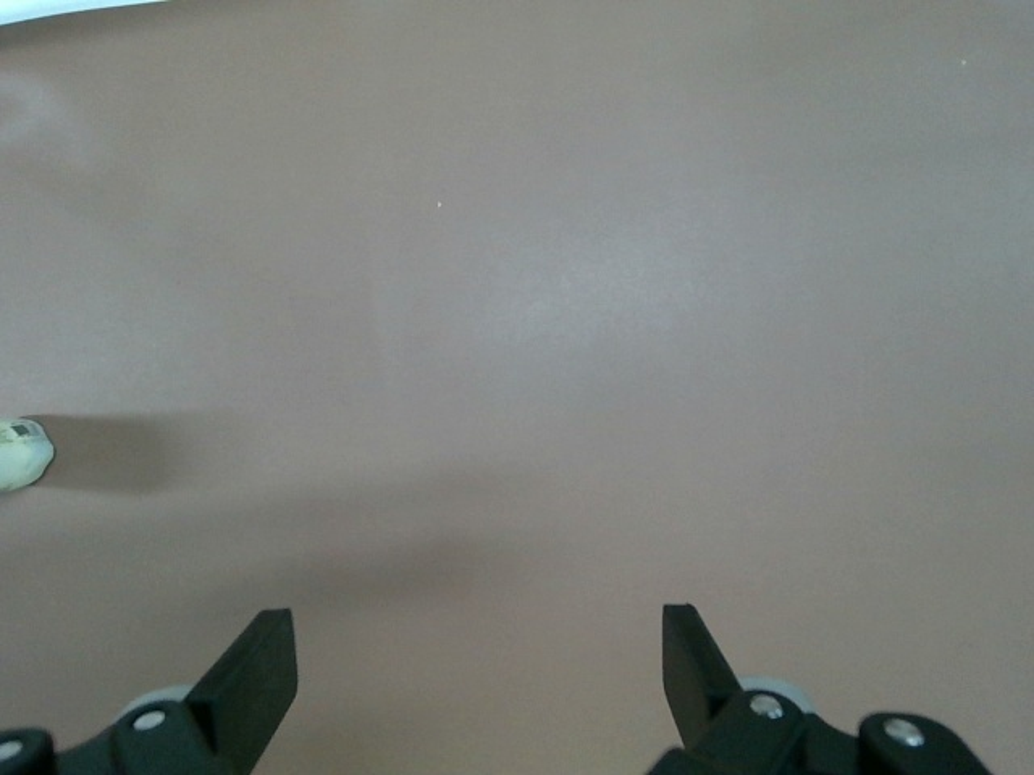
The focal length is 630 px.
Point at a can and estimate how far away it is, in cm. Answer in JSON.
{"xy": [21, 456], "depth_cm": 59.5}
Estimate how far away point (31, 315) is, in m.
0.636
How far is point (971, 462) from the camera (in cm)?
67.1
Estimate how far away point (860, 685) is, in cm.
67.6
